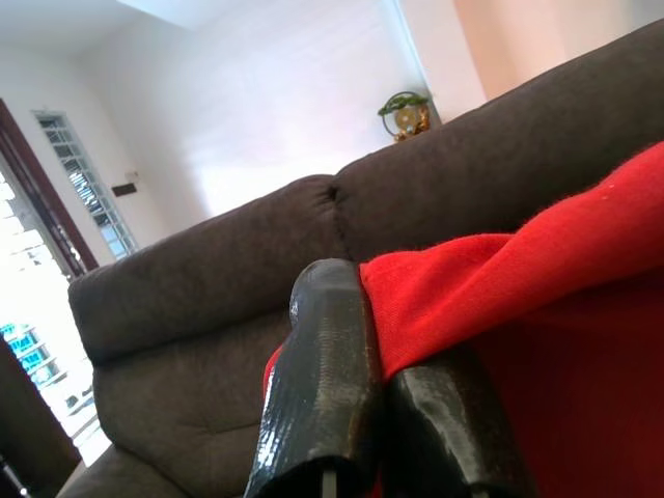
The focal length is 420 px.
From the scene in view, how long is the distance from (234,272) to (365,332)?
75.4cm

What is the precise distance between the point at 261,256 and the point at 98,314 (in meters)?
0.41

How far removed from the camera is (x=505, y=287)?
61 millimetres

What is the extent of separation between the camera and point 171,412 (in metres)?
0.85

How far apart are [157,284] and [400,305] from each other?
2.808 ft

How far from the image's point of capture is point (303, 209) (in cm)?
76.5

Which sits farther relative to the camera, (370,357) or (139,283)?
(139,283)

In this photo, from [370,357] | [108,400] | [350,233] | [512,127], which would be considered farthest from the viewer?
[108,400]

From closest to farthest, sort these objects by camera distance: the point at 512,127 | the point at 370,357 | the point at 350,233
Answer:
1. the point at 370,357
2. the point at 512,127
3. the point at 350,233

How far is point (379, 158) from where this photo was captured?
736mm

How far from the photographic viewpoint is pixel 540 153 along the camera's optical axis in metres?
0.62

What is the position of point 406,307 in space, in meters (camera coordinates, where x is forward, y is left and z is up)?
(0.064, -0.011, -0.009)

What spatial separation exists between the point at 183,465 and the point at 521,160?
2.726 ft

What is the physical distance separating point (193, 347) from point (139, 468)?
0.27 metres

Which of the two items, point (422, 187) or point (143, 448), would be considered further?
point (143, 448)

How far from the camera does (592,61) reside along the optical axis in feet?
2.04

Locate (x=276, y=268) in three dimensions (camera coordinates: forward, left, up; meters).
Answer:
(0.771, 0.101, -0.039)

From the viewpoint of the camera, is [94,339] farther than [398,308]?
Yes

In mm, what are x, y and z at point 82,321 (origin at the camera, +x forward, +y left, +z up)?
(918, 541, -162)

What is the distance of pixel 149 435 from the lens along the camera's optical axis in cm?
85.6

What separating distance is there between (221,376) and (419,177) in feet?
1.73

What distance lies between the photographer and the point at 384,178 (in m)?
0.71

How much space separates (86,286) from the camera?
3.016ft
